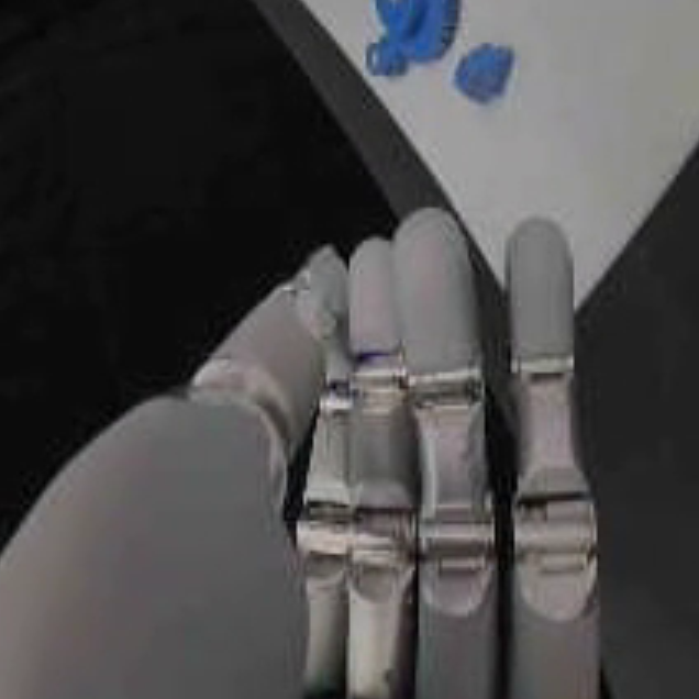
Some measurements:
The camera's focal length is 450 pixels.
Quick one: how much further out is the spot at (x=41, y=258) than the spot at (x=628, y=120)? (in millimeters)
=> Approx. 614 millimeters.
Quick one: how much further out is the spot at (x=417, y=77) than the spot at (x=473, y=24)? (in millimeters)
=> Approx. 50 millimeters.
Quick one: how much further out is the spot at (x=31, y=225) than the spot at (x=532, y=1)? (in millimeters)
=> Approx. 634 millimeters.
